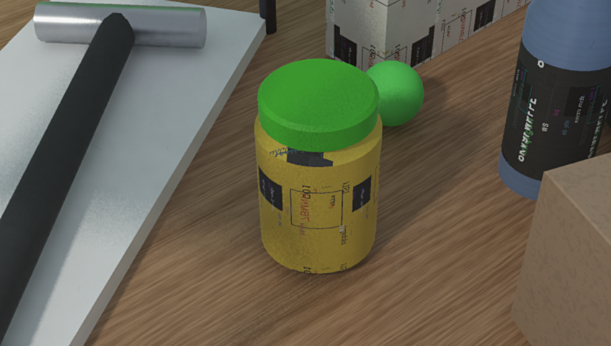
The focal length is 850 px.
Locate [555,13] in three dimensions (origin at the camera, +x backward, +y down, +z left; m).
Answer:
(-0.408, -0.076, -0.119)

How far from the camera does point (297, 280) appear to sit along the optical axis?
1.423 ft

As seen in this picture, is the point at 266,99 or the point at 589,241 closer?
the point at 589,241

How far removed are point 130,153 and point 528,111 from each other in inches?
8.78

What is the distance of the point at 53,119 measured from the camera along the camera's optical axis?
47.7 cm

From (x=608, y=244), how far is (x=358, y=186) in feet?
0.39

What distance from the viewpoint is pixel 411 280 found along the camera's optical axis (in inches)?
17.06

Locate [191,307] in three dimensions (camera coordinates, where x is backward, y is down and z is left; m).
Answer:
(-0.421, 0.066, 0.056)

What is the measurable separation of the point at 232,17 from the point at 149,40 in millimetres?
68

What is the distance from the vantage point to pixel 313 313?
1.371ft

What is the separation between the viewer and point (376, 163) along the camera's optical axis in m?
0.40

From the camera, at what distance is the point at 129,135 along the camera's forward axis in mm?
503

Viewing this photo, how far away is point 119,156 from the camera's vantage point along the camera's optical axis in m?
0.49

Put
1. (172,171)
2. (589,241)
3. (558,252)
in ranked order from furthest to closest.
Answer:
(172,171) → (558,252) → (589,241)

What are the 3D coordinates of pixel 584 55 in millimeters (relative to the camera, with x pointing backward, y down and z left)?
(-409, -57, -134)

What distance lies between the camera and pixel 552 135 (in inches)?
17.48

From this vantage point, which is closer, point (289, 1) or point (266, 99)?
point (266, 99)

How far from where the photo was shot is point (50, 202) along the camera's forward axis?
432mm

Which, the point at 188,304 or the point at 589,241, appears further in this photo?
the point at 188,304

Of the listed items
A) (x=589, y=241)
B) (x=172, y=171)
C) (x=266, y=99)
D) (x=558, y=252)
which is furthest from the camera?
(x=172, y=171)

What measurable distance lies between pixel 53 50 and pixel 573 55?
33.9cm

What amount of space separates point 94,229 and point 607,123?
0.31 meters

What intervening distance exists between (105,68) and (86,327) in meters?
0.18
